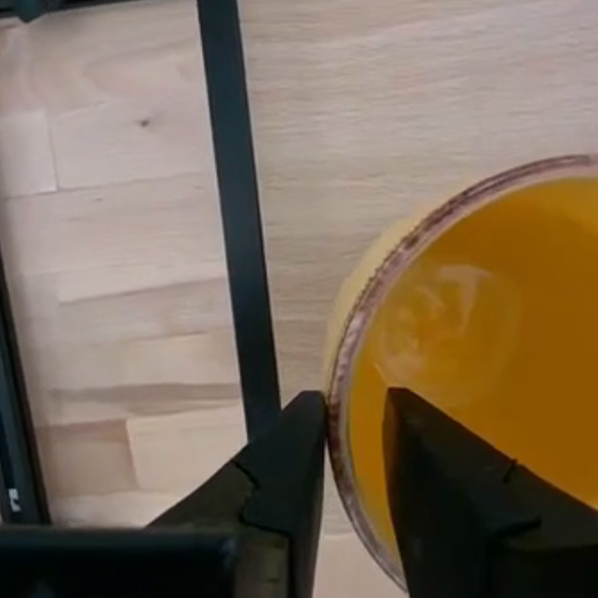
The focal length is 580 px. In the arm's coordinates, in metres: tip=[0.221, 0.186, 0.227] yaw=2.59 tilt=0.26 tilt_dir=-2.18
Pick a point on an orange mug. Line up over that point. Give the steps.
Orange mug: at (582, 350)
Spot straight below the gripper: (327, 351)
Error right in the image ~ 0.062 m
Error up in the image ~ 0.008 m
Image right, in the arm's axes = (cos(yaw), sin(yaw)) = (cos(2.59), sin(2.59)) = (-0.852, 0.524)
Image up, in the arm's axes = (-sin(yaw), cos(yaw)) = (-0.524, -0.852)
Move = error right * image right + error up * image up = 0.062 * (-0.852, 0.524) + 0.008 * (-0.524, -0.852) = (-0.057, 0.026) m
Goal = tip + move = (0.221, 0.186) + (-0.057, 0.026) = (0.164, 0.212) m
Length of the move = sqrt((-0.057)**2 + 0.026**2) = 0.063 m
Lined up before moving (within 0.02 m)? 0.063 >= 0.02, so no
